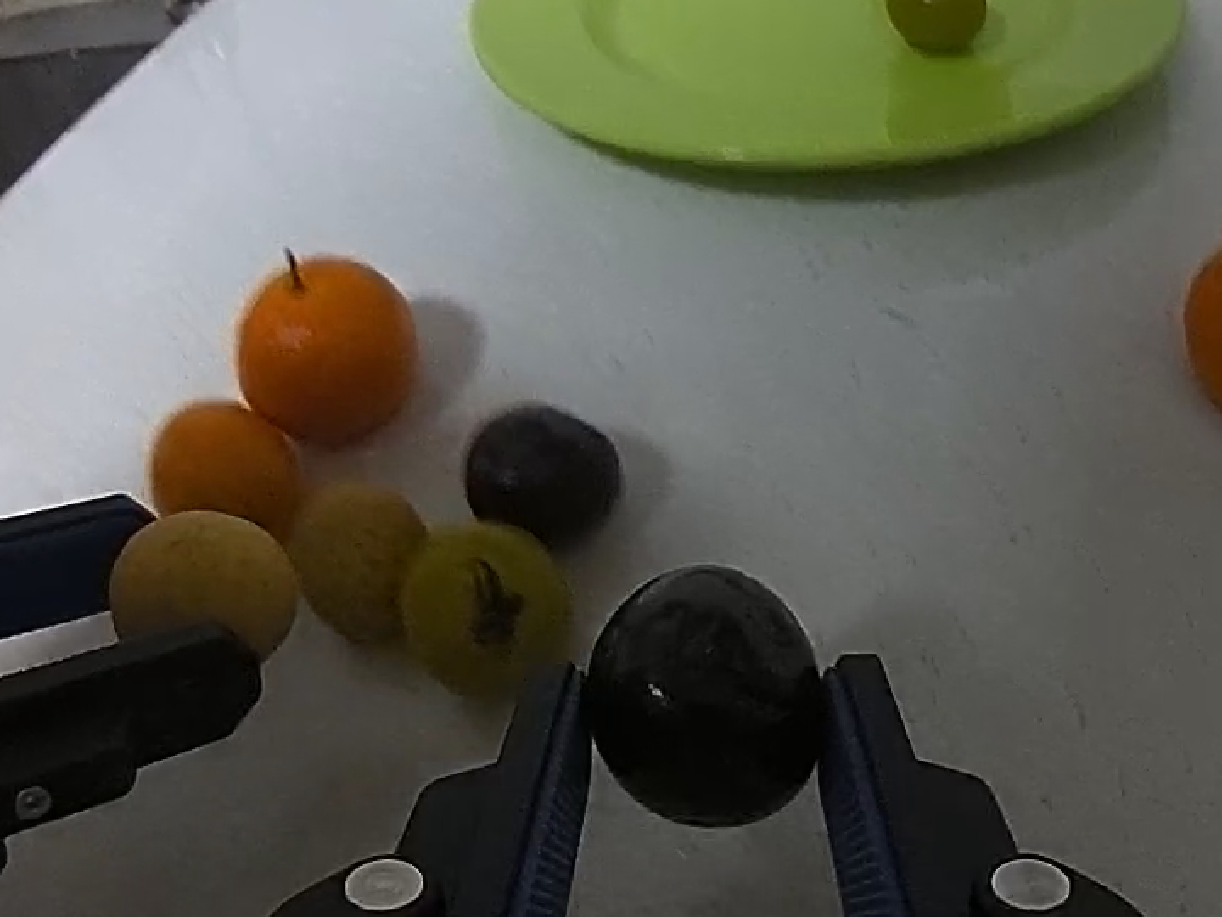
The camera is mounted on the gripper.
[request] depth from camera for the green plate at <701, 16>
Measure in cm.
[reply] 31.0 centimetres
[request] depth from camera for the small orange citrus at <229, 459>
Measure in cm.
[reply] 18.6 centimetres
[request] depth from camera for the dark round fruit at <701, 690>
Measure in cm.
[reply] 11.0 centimetres
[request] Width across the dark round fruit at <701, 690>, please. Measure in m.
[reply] 0.029 metres
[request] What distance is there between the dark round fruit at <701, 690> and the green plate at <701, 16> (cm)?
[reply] 25.0 centimetres
